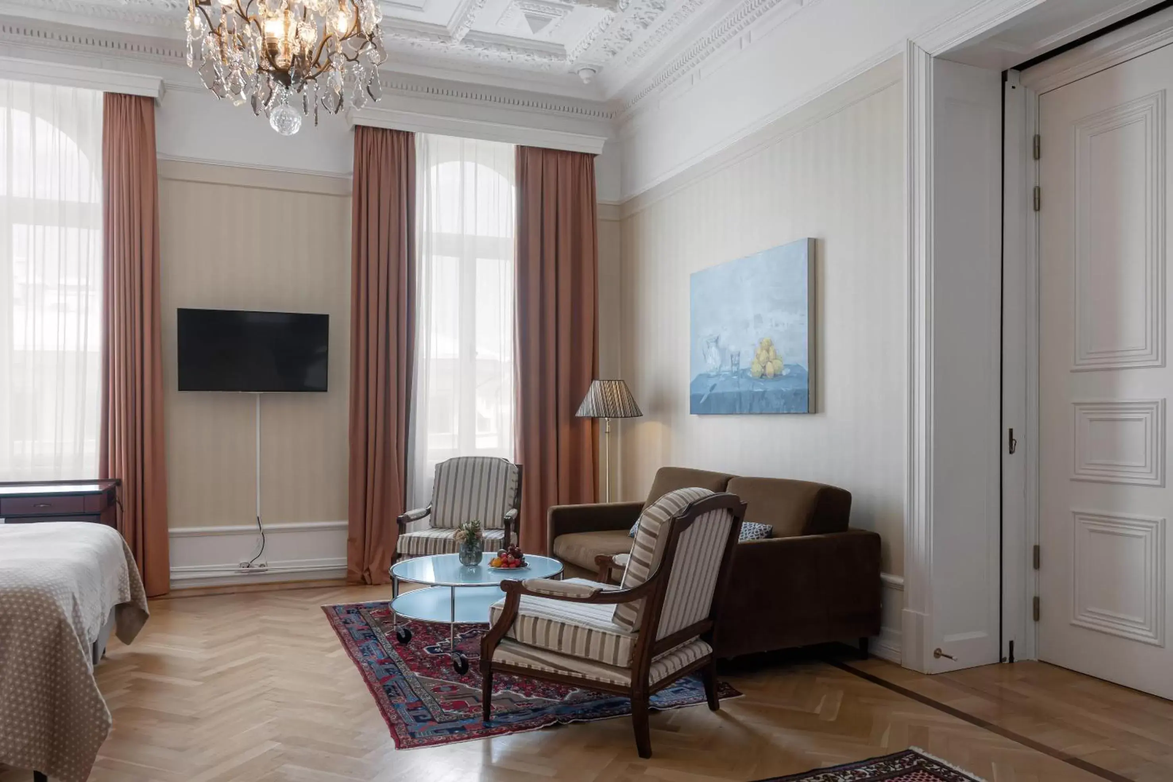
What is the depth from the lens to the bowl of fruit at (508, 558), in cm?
422.7
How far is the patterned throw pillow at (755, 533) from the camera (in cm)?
413.7
